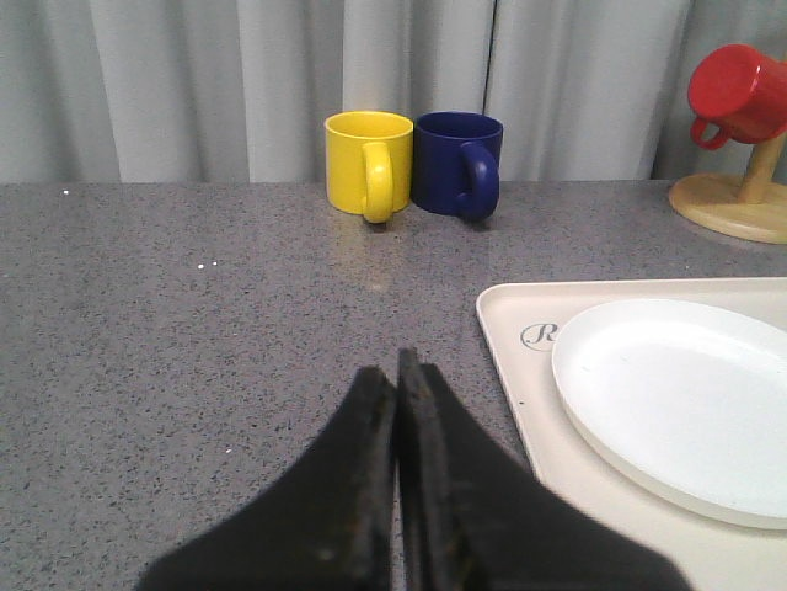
Question: Would lifting the tray located at (722, 557) straight up in the picture leave it on the left side of the image? Answer in JSON.
Answer: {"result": "no"}

Question: For a person facing the camera, which one is on their right, the red mug located at (739, 85) or the yellow mug located at (367, 142)? Answer in JSON.
Answer: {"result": "the yellow mug"}

Question: Tap the yellow mug located at (367, 142) on its right side, camera view. Does the yellow mug located at (367, 142) end up farther or closer, relative to the red mug located at (739, 85)? Answer in JSON.
Answer: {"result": "farther"}

